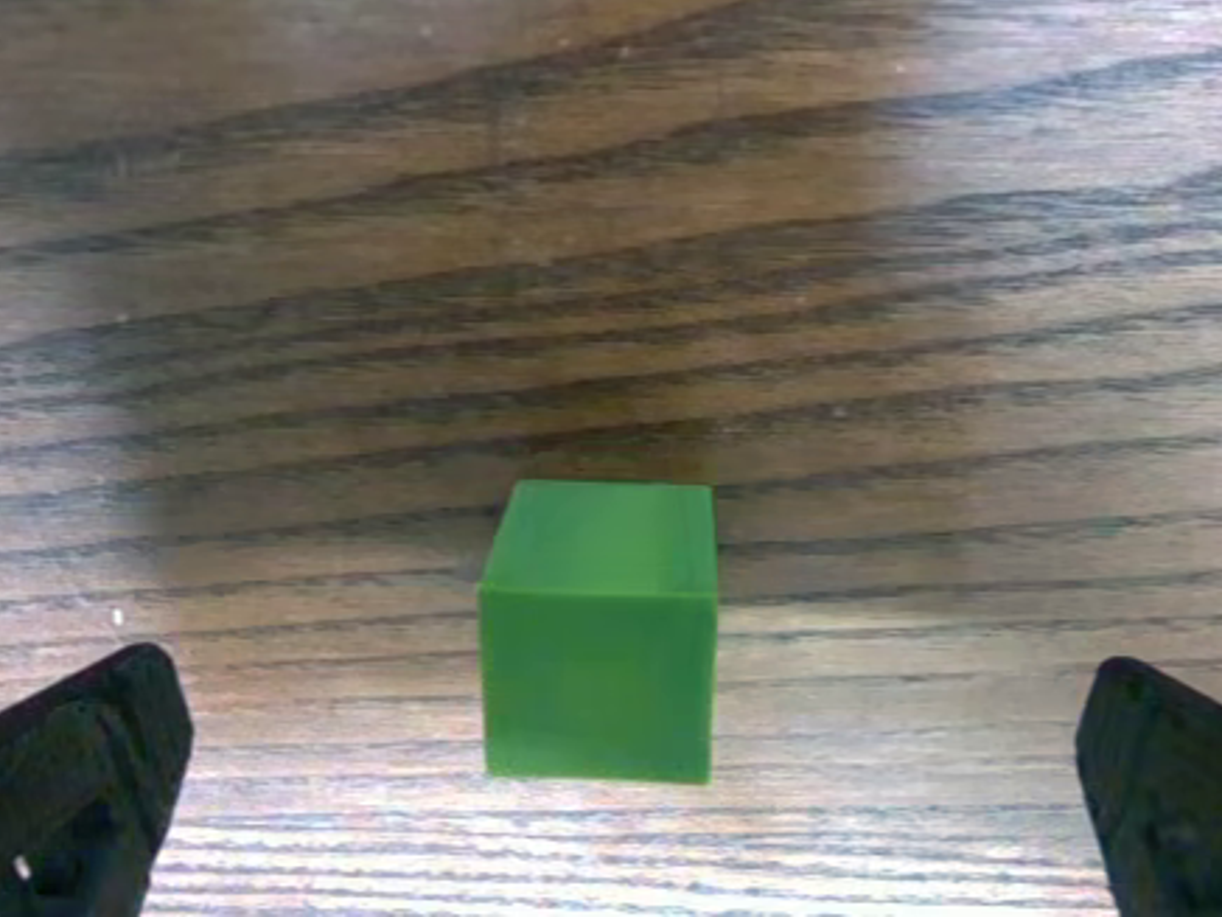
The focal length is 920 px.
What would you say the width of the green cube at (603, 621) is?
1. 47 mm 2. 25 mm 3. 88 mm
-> 2
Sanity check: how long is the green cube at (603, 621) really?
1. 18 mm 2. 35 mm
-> 2
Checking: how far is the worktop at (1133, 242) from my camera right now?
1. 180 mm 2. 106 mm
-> 2
